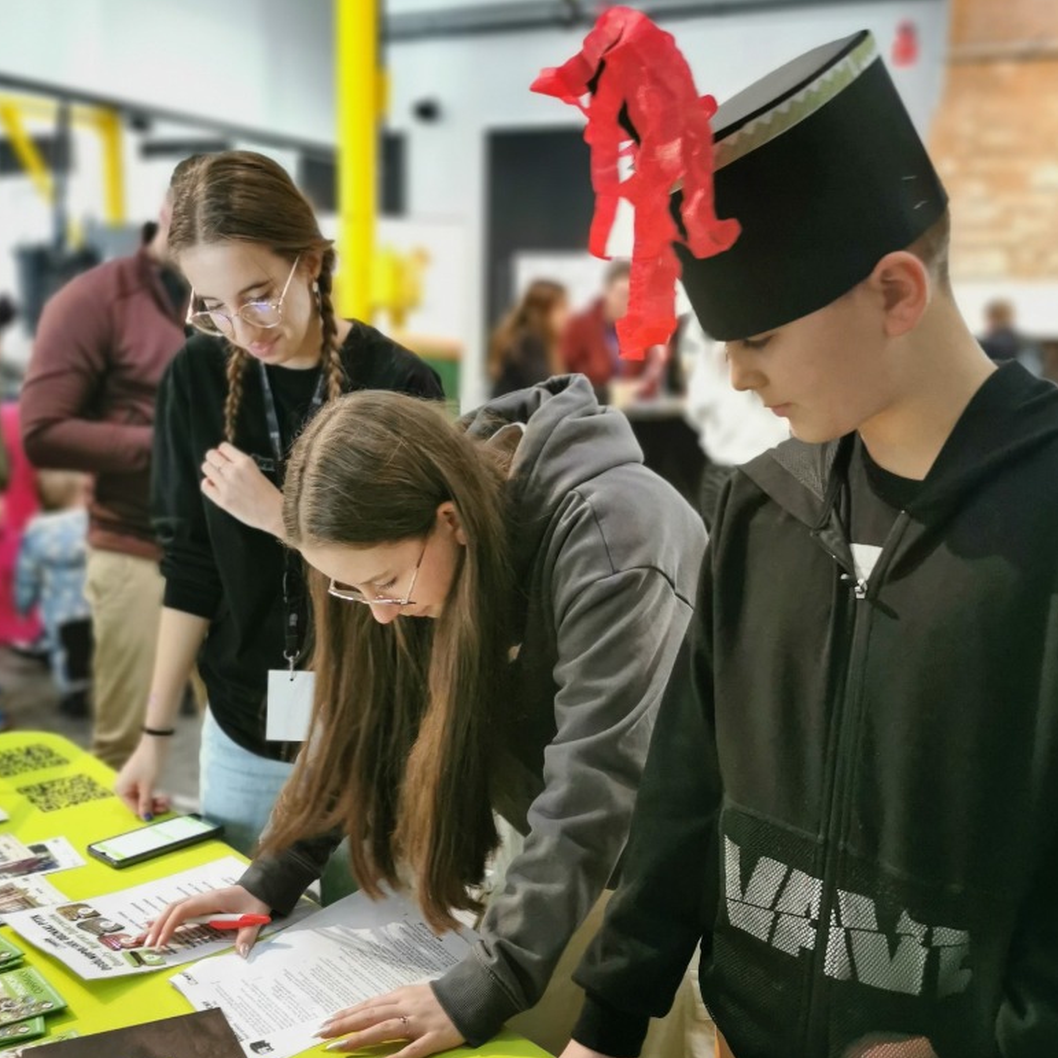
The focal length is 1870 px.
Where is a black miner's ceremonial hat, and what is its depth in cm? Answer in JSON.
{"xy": [811, 190], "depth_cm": 111.8}
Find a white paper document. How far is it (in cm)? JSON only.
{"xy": [317, 974], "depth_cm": 154.8}
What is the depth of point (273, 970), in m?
1.555
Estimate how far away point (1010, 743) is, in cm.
117.0
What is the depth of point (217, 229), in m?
1.650
